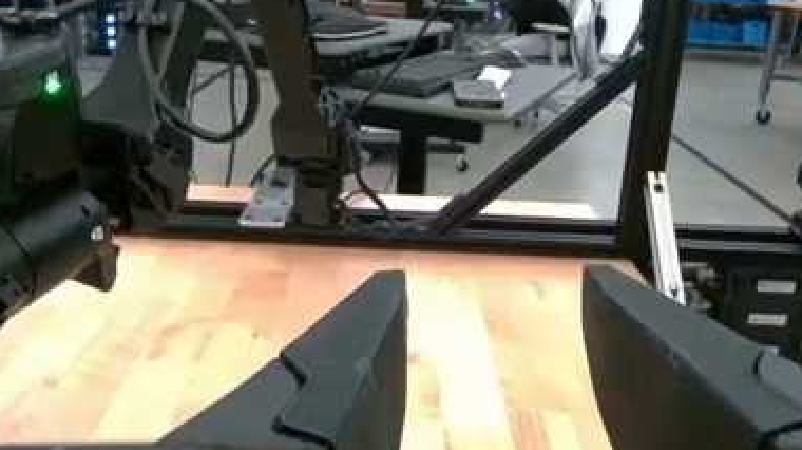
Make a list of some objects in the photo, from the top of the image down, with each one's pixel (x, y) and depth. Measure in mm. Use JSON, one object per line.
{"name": "blue storage bin", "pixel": [752, 32], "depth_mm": 5602}
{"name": "gray desk", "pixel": [399, 32], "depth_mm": 1465}
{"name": "black keyboard", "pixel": [429, 75], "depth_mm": 1310}
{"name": "gray desk", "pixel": [530, 87], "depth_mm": 1370}

